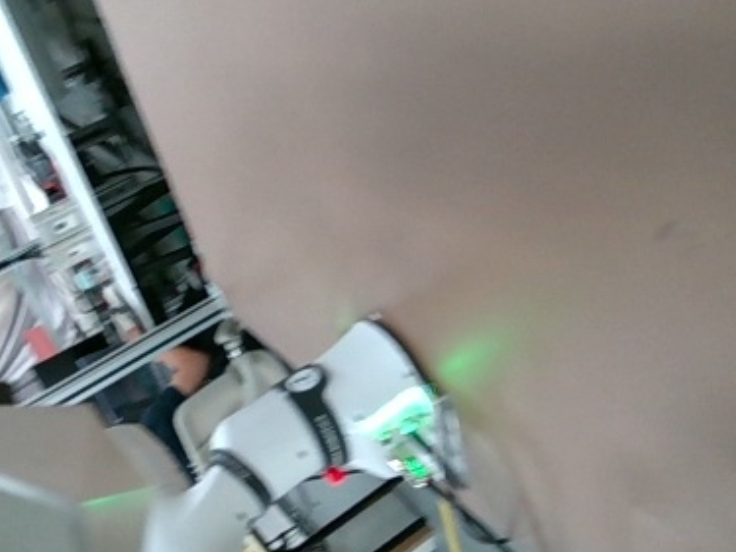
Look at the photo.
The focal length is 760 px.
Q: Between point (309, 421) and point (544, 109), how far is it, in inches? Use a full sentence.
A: The direct distance between point (544, 109) and point (309, 421) works out to 18.2 in.
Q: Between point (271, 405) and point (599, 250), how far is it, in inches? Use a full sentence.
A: The direct distance between point (599, 250) and point (271, 405) works out to 17.5 in.
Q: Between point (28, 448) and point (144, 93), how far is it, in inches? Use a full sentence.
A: The direct distance between point (144, 93) and point (28, 448) works out to 50.3 in.
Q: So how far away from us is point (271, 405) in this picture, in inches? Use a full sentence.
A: In camera coordinates, point (271, 405) has a depth of 34.2 in.
